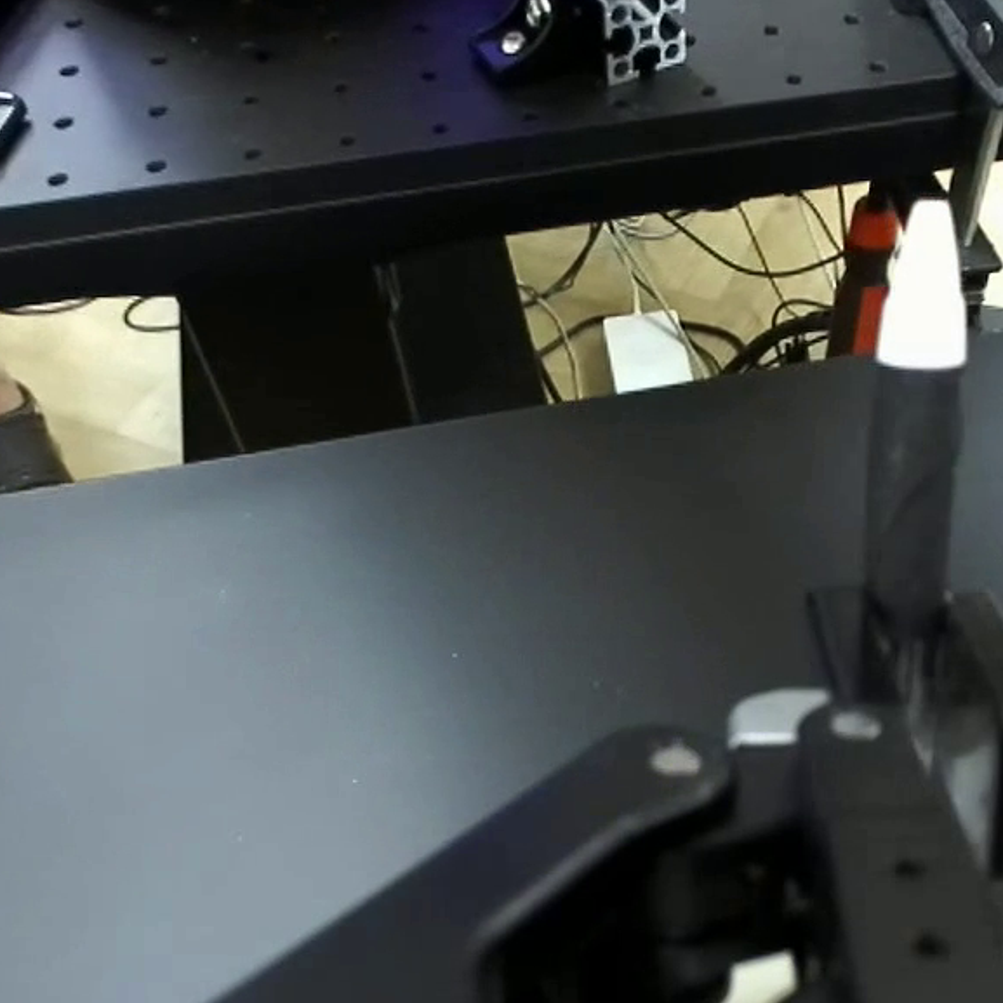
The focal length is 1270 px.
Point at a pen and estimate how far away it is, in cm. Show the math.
Pixel: (923, 312)
Edge pixels: (869, 445), (958, 451)
Span in pixels = √((958 - 869)² + (451 - 445)²) = 89 px
Real span ≈ 1.1 cm
Distance = focal length × real span / span in pixels = 1270 × 1.1 / 89 = 15.7 cm
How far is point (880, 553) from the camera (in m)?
0.168
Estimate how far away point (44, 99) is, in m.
0.431
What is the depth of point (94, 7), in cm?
46.2
